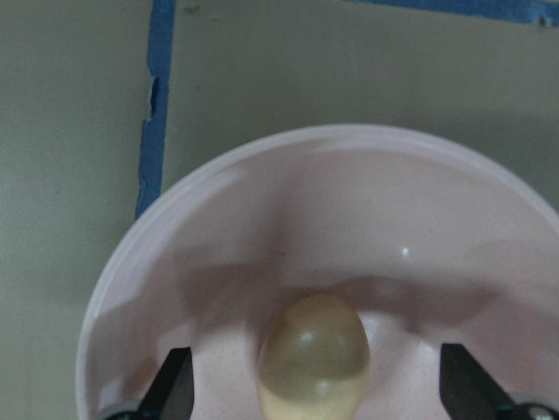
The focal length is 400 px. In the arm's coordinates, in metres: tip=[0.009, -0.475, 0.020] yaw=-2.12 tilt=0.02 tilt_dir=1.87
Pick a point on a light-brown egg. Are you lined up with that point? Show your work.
Light-brown egg: pixel (314, 353)
Spot straight below the gripper: (313, 356)
Offset right in the image ≈ 0.000 m
Offset up in the image ≈ 0.007 m
Image right, in the arm's axes = (cos(yaw), sin(yaw)) = (cos(-2.12), sin(-2.12)) = (-0.522, -0.853)
Image up, in the arm's axes = (-sin(yaw), cos(yaw)) = (0.853, -0.522)
Move = offset right × image right + offset up × image up = 0.000 × (-0.522, -0.853) + 0.007 × (0.853, -0.522) = (0.006, -0.004) m
New position = tip + move = (0.009, -0.475) + (0.006, -0.004) = (0.015, -0.479) m
Length of the move = √(0.006² + (-0.004)²) = 0.007 m
Lined up (within 0.02 m)? 0.007 < 0.02, so yes
